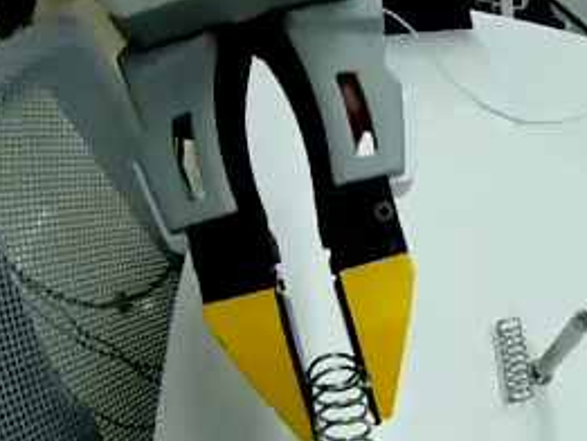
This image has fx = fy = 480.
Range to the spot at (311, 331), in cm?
26.5 centimeters.
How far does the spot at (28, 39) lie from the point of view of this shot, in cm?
22.4 centimeters.
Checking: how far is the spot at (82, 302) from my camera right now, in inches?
10.9 inches.
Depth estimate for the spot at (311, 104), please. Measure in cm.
13.6 centimeters.
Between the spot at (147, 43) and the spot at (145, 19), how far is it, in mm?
14 millimeters.
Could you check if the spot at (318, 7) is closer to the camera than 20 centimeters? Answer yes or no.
Yes.
